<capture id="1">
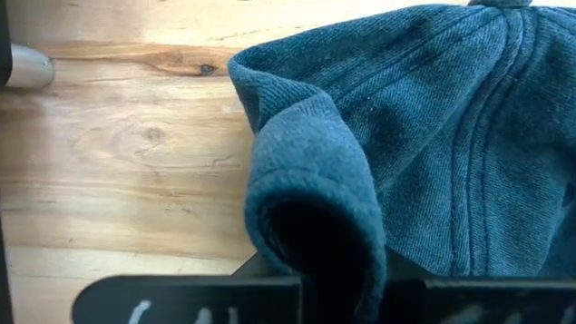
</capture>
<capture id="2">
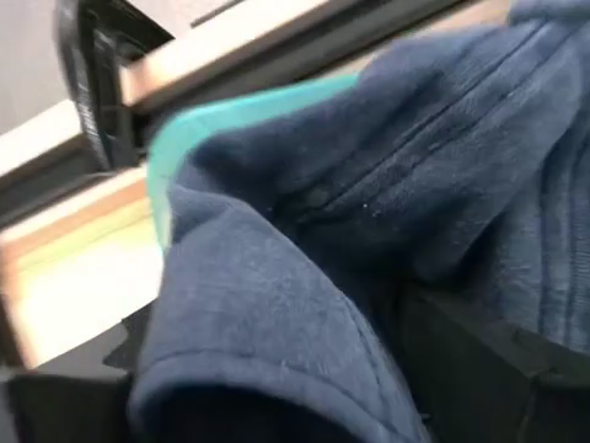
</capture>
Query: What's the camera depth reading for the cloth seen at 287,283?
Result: 7.4 cm.
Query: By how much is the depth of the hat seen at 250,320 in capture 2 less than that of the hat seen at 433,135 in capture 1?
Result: 3.6 cm.
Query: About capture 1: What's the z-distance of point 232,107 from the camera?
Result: 11.2 cm.
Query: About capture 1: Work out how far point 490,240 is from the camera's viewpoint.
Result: 11.0 cm.
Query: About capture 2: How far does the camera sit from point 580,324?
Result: 10.0 cm.
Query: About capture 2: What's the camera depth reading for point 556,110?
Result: 9.7 cm.
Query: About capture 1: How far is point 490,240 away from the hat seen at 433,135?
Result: 4.7 cm.
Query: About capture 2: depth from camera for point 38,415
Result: 3.6 cm.
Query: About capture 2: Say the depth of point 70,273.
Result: 19.8 cm.
